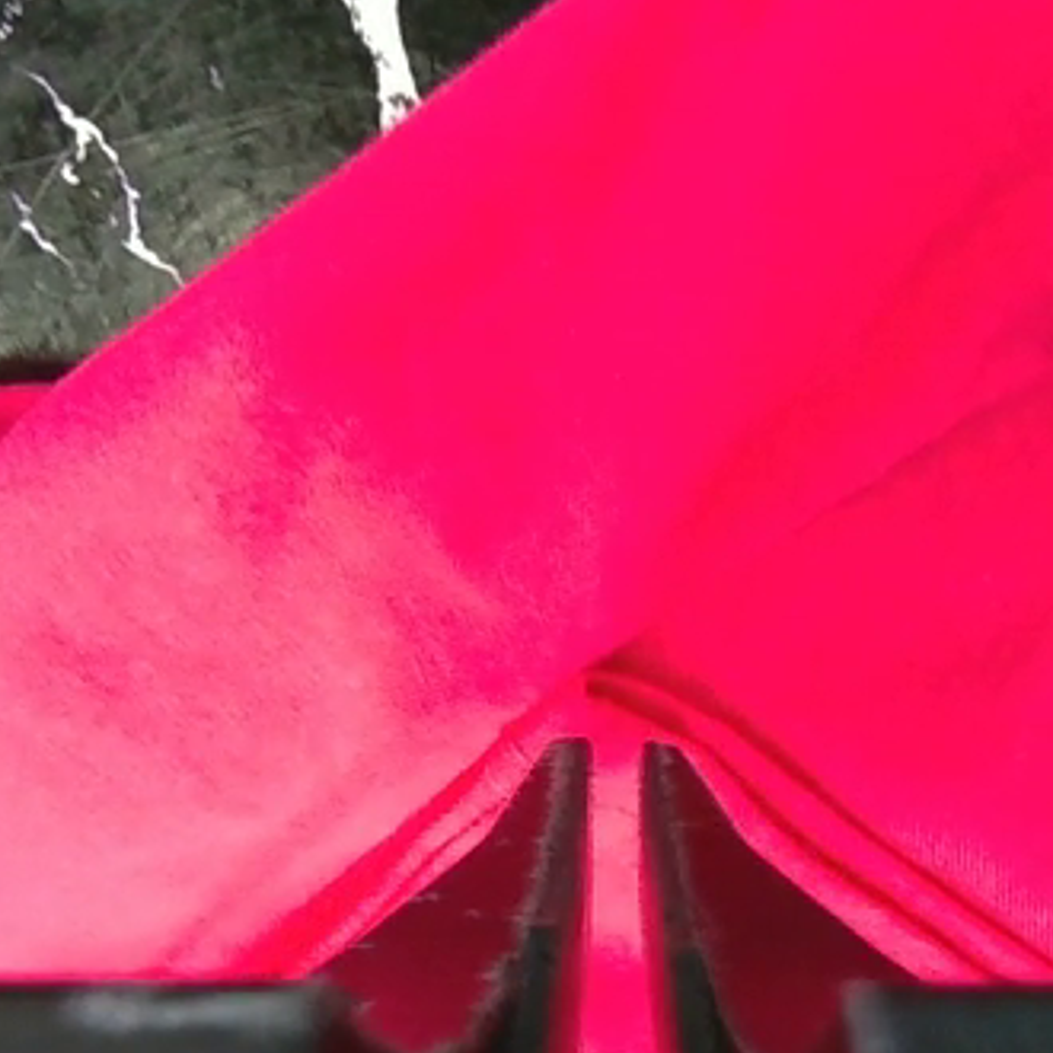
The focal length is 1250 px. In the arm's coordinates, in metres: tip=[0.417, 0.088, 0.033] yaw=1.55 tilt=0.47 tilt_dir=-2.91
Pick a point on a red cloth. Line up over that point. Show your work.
Red cloth: pixel (933, 311)
Where the gripper would land: (617, 747)
Gap right in the picture ≈ 0.034 m
Gap up in the picture ≈ 0.053 m
Picture right, in the arm's axes = (cos(yaw), sin(yaw)) = (cos(1.55), sin(1.55)) = (0.021, 1.000)
Picture up, in the arm's axes = (-sin(yaw), cos(yaw)) = (-1.000, 0.021)
Move = gap right × picture right + gap up × picture up = 0.034 × (0.021, 1.000) + 0.053 × (-1.000, 0.021) = (-0.052, 0.035) m
Goal = tip + move = (0.417, 0.088) + (-0.052, 0.035) = (0.365, 0.123) m
Length of the move = √((-0.052)² + 0.035²) = 0.063 m
Lined up already (within 0.02 m)? 0.063 ≥ 0.02, so no
